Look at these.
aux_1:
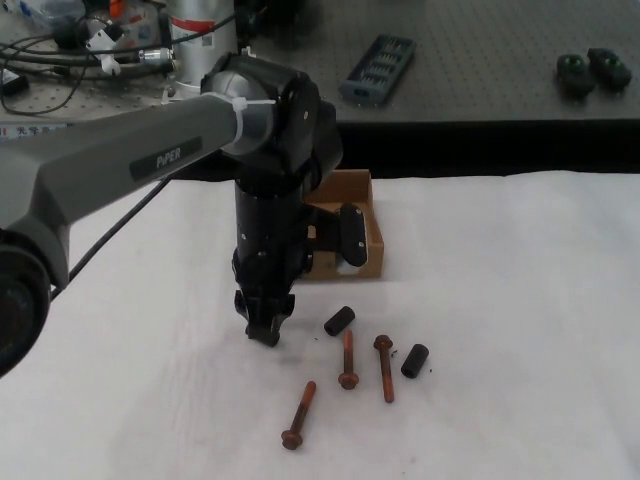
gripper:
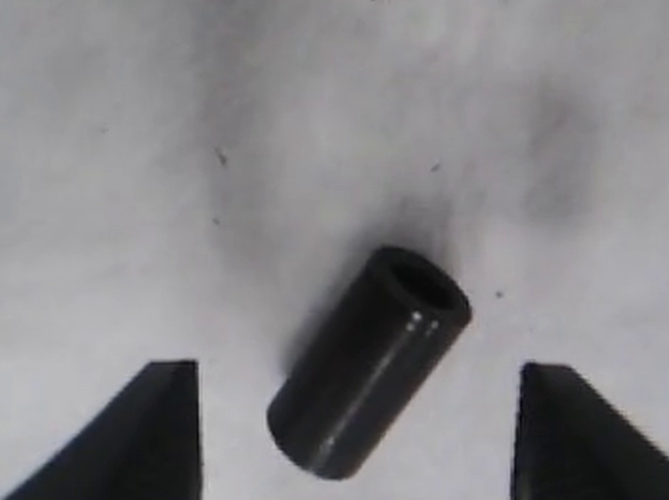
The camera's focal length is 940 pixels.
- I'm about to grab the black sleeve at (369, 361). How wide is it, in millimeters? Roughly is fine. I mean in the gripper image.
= 18
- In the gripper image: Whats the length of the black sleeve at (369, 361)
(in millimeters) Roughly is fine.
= 38
